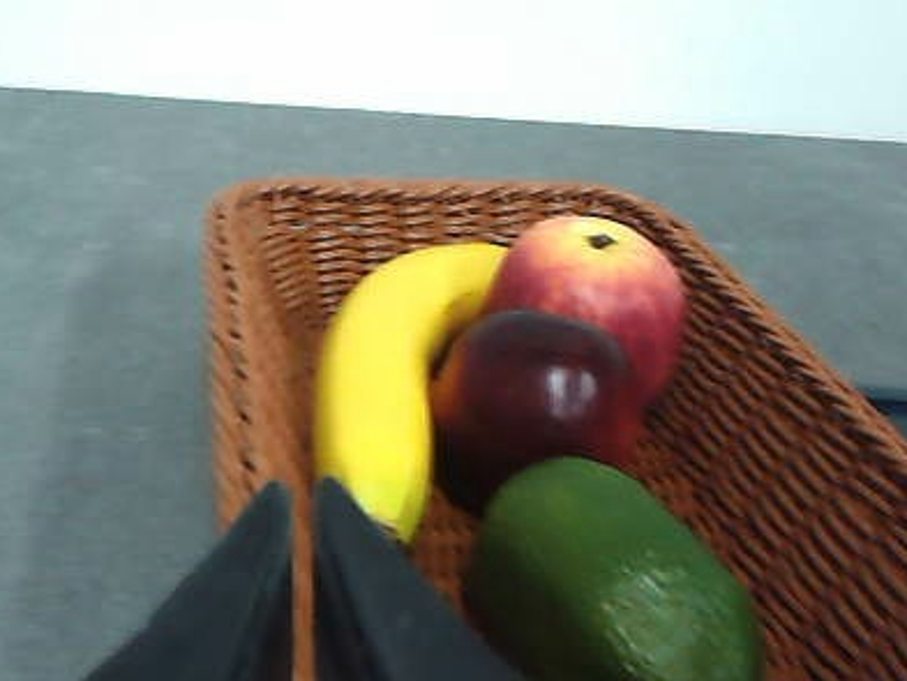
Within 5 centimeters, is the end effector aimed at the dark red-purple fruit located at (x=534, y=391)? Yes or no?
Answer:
No.
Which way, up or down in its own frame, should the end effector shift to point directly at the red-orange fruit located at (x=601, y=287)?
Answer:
Down.
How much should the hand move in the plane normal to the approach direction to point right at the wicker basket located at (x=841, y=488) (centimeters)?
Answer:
Right by 15.1 centimeters / down by 9.4 centimeters.
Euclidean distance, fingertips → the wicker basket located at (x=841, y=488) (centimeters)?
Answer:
~23.4 centimeters.
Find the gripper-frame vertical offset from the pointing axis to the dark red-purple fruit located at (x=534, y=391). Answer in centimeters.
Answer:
Down by 7.4 centimeters.
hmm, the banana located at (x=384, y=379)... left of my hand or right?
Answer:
Right.
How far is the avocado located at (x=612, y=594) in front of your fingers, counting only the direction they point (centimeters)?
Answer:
~9.4 centimeters.
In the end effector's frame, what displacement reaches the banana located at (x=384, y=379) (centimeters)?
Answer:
Right by 2.4 centimeters / down by 8.0 centimeters / forward by 19.0 centimeters.
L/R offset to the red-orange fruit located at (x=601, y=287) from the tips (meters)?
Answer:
Right by 0.098 meters.
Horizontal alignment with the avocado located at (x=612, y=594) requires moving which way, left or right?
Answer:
Right.
